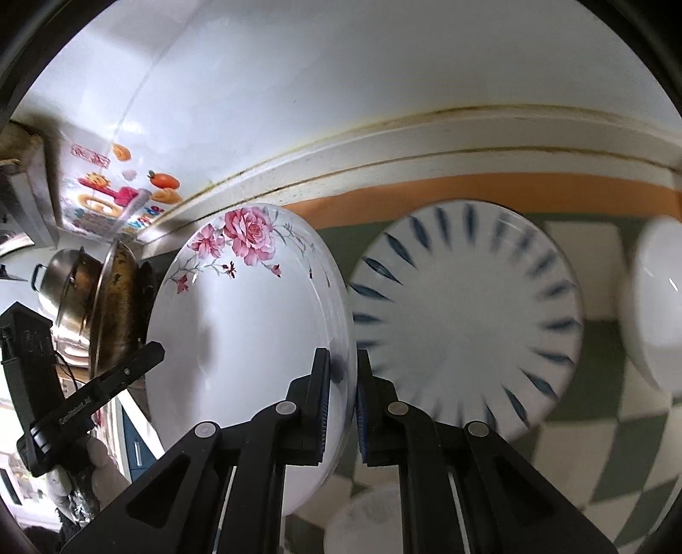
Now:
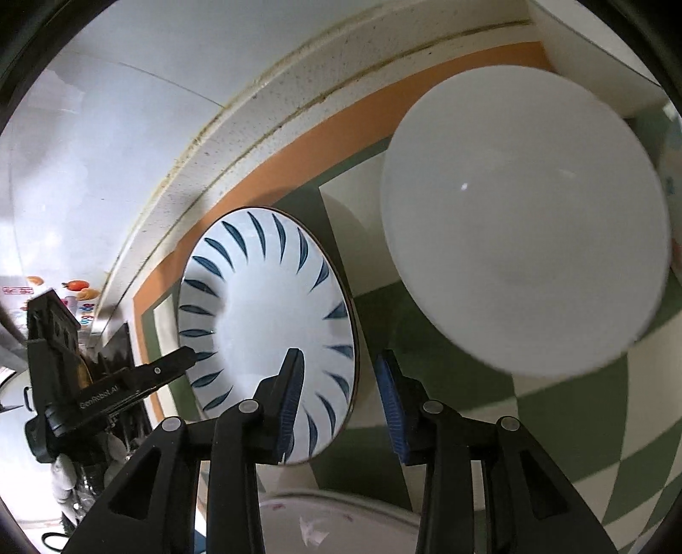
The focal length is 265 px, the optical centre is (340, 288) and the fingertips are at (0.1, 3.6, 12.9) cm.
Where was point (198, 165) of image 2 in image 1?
[428, 134]
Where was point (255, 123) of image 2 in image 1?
[508, 136]
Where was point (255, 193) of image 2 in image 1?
[482, 193]
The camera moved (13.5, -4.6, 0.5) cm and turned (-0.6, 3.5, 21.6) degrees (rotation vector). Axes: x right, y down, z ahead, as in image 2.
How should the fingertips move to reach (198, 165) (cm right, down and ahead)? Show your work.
Match in image 1: (428, 134)
Lens distortion: too large to triangulate
Depth by eye ≈ 19.0 cm
Right of the camera ≈ -12.4 cm
Down from the camera ≈ -10.8 cm
From the fingertips = (right, down, depth) − fingertips = (-12.4, -10.8, 19.0) − (0.1, 3.6, 12.9) = (-12.5, -14.4, 6.1) cm
Would closing now pinch that exact spot? no
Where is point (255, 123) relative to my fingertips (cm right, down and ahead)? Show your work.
Match in image 1: (508, 136)
Lens distortion: too large to triangulate
Depth by eye ≈ 16.8 cm
Right of the camera ≈ -6.5 cm
Down from the camera ≈ -12.8 cm
From the fingertips = (right, down, depth) − fingertips = (-6.5, -12.8, 16.8) − (0.1, 3.6, 12.9) = (-6.6, -16.4, 3.9) cm
Would closing now pinch that exact spot? no
